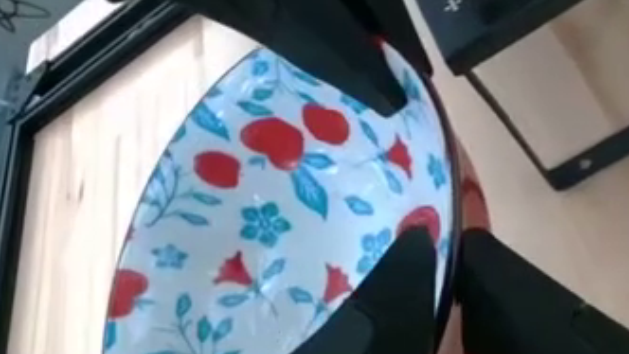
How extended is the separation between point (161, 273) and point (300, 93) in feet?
0.202

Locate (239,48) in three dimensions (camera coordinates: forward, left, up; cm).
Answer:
(56.1, 6.6, 11.6)

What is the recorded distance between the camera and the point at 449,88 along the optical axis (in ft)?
1.304

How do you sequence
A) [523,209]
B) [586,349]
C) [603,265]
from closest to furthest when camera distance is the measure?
[586,349] < [603,265] < [523,209]

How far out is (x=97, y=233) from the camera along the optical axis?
1.859 ft

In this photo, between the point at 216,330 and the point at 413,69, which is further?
the point at 216,330

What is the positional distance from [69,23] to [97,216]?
0.321 m

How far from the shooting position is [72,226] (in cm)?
59.7

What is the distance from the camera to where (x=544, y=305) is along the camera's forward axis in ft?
0.235

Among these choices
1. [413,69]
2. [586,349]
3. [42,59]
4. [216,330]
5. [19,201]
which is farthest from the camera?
[42,59]

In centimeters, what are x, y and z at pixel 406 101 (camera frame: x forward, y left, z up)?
(14.2, -2.2, 1.8)

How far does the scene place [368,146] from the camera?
0.520 ft

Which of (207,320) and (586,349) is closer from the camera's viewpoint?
(586,349)

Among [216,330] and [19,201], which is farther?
[19,201]

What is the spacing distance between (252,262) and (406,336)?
0.111 m

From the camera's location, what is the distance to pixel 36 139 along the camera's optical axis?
0.719 metres

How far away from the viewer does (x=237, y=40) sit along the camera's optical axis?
57.0 centimetres

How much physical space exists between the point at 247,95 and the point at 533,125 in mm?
227

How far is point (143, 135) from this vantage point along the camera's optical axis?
0.596 meters

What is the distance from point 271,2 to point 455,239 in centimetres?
6.8

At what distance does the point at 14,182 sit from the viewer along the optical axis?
26.85 inches

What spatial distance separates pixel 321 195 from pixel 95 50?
60.8 cm

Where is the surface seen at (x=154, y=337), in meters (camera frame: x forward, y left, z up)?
(0.166, 0.041, -0.041)
